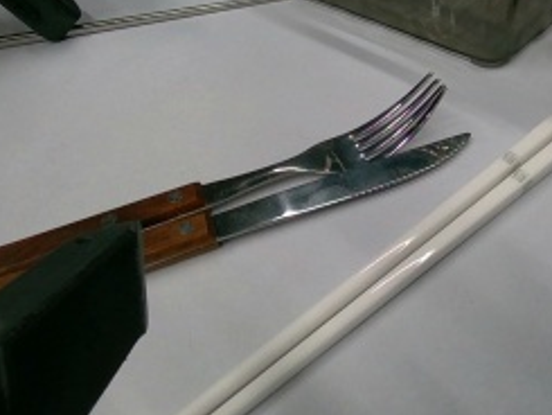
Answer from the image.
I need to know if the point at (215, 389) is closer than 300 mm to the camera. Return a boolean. true
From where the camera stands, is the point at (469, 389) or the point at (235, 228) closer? the point at (469, 389)
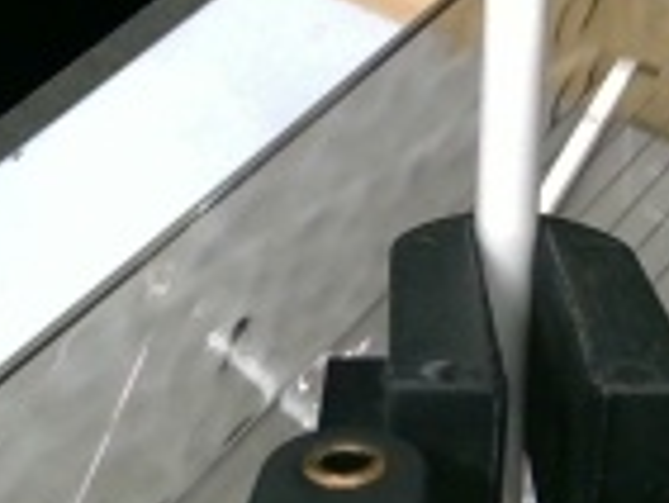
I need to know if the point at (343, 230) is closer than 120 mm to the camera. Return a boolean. false
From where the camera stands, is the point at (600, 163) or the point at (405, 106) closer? the point at (405, 106)
